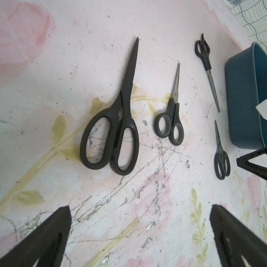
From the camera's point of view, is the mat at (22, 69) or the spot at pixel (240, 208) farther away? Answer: the spot at pixel (240, 208)
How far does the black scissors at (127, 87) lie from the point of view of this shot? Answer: 18.7 cm
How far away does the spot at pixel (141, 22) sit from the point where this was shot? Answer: 22.1 cm
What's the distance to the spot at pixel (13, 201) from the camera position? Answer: 12.6 cm
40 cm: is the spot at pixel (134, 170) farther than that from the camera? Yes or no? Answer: no
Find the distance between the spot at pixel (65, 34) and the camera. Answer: 15.9 cm
